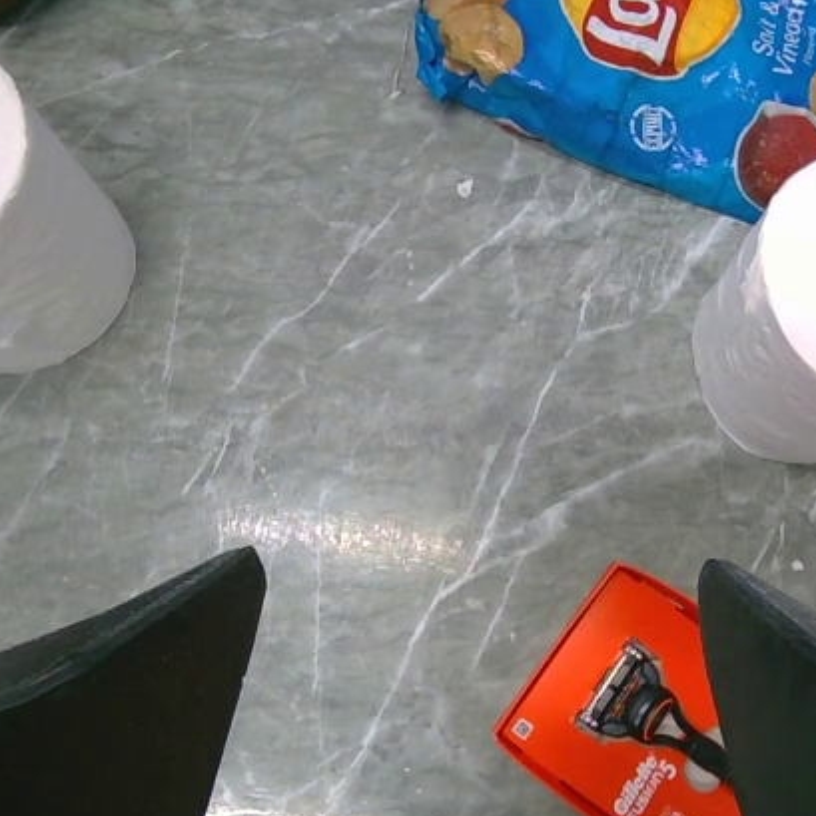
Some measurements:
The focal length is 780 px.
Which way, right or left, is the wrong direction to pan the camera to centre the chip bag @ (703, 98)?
left
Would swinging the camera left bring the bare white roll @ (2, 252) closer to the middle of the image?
yes
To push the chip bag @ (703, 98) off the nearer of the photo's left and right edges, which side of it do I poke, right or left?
left
